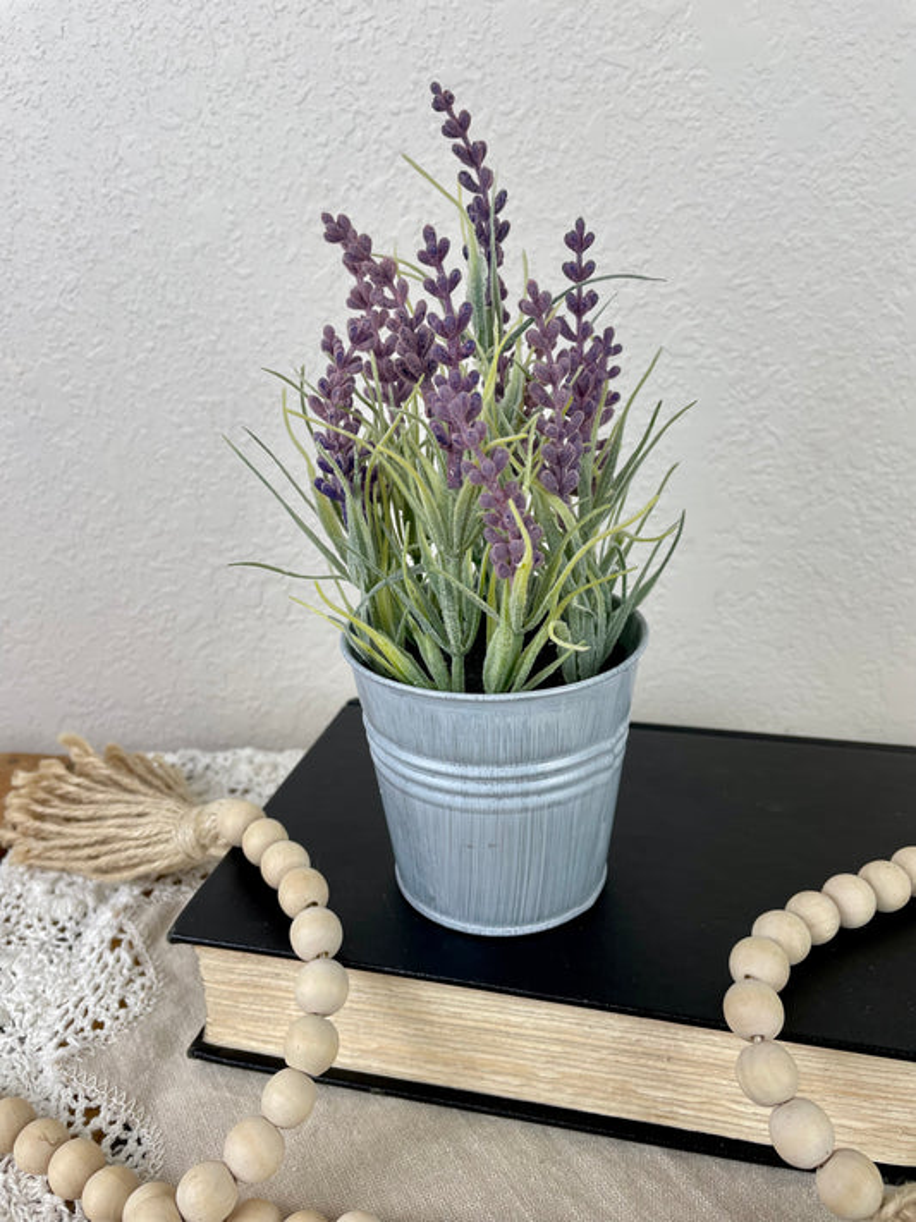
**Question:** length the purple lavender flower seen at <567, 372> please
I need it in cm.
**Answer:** 7.7 centimetres

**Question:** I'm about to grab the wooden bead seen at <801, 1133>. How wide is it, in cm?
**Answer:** 1.6 centimetres

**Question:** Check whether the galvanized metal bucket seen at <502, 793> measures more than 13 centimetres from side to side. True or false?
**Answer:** false

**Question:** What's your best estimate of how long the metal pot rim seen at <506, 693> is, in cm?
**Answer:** 7.9 centimetres

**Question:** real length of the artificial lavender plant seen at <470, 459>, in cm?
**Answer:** 17.3 centimetres

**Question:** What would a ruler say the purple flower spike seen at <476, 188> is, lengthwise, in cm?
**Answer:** 6.9 centimetres

